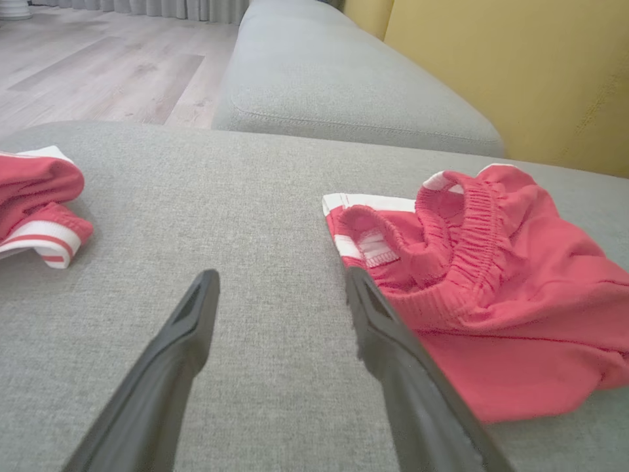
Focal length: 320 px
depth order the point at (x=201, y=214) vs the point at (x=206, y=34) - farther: point at (x=206, y=34)
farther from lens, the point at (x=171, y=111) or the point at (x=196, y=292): point at (x=171, y=111)
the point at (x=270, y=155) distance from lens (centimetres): 33.1
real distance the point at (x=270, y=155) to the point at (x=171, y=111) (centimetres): 119.5
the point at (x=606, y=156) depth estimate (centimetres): 59.2
